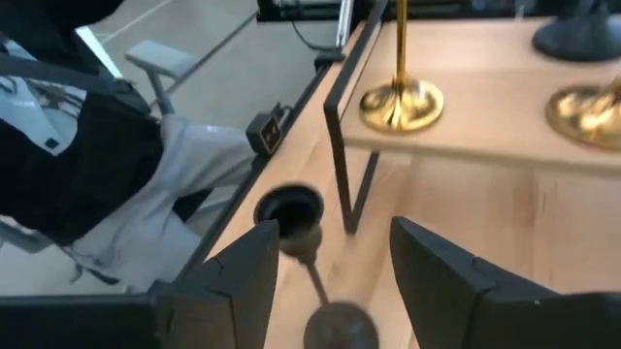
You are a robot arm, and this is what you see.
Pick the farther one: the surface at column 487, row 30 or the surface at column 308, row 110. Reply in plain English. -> The surface at column 308, row 110 is the more distant one.
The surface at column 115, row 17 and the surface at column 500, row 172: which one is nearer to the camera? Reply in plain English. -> The surface at column 500, row 172 is closer to the camera.
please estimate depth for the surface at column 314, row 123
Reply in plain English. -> 50.1 cm from the camera.
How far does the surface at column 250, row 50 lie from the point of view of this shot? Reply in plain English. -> 251.9 cm from the camera.
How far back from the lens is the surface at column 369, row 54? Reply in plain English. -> 32.6 cm from the camera.
